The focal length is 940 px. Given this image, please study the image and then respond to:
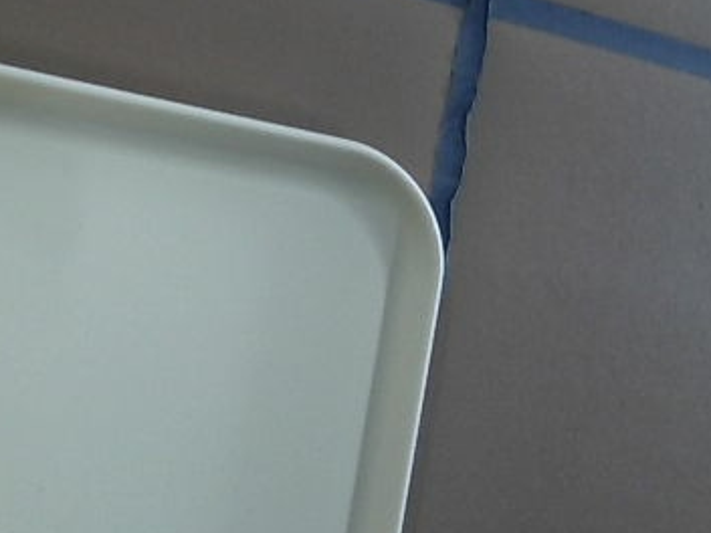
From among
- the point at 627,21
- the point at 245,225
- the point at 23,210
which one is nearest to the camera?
the point at 23,210

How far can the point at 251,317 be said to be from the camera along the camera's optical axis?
0.256 m

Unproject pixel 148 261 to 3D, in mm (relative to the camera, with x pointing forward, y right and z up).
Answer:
(244, -54, 1)

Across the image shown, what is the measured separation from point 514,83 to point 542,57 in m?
0.013

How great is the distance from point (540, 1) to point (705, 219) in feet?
0.298

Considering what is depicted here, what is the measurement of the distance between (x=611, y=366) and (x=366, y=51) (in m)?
0.125

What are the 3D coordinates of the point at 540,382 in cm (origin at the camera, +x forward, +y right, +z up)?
(29.4, 5.6, -3.5)

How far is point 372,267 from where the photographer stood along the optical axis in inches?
10.56

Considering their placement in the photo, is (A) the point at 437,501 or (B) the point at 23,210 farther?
(A) the point at 437,501

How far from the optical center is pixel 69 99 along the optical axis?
0.230 meters

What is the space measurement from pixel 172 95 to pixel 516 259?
0.114 m

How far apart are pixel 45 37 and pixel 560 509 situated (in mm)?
205

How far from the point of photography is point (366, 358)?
26.9cm

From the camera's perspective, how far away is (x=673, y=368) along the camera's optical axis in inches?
12.33

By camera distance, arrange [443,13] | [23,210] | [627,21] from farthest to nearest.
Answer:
[627,21], [443,13], [23,210]

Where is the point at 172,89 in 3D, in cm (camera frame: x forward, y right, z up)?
(24.5, -4.9, 4.7)

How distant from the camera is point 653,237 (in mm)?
307

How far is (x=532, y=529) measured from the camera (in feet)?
0.970

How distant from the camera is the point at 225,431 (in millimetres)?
255

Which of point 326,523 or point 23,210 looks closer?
point 23,210

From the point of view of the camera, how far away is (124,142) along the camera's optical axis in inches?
9.42

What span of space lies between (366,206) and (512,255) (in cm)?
5.1

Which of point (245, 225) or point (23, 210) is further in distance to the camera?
point (245, 225)
